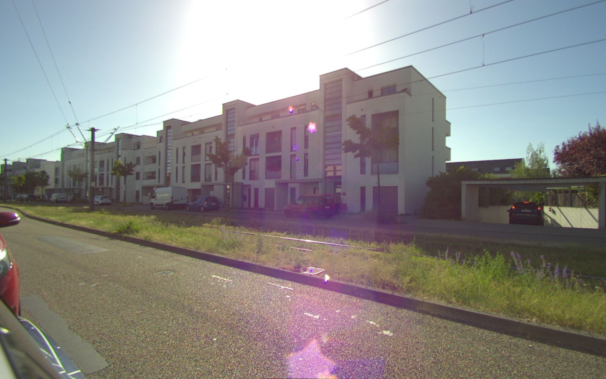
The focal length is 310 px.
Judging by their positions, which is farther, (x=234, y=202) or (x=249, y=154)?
(x=234, y=202)

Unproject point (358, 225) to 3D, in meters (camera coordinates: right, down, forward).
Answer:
(3.32, 1.99, 17.45)

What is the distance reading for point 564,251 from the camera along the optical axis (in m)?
8.76

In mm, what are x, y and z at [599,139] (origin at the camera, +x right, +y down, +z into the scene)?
(20777, -3255, 21698)

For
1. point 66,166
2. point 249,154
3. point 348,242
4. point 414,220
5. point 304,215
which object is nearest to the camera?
point 348,242

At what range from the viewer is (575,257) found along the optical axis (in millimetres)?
7894

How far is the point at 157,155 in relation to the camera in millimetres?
52038

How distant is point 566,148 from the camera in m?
27.2

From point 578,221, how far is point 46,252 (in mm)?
30220

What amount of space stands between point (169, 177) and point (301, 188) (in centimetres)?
2704

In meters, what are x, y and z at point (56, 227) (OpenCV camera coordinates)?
(-10.97, 1.73, 14.26)

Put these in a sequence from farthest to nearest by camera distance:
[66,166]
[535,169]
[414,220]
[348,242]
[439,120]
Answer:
[66,166] → [535,169] → [439,120] → [414,220] → [348,242]

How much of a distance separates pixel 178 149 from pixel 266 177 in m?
19.6

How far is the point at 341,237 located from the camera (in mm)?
11416

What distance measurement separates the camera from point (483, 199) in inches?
896

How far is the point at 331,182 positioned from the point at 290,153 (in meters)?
7.93

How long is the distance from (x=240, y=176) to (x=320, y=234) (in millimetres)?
27209

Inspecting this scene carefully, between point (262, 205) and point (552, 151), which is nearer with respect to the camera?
point (552, 151)

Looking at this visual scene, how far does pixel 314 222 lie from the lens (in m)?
19.6

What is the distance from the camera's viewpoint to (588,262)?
688 cm

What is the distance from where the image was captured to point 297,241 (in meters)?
10.5

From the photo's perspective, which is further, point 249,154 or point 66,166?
point 66,166

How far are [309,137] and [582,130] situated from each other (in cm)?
2233
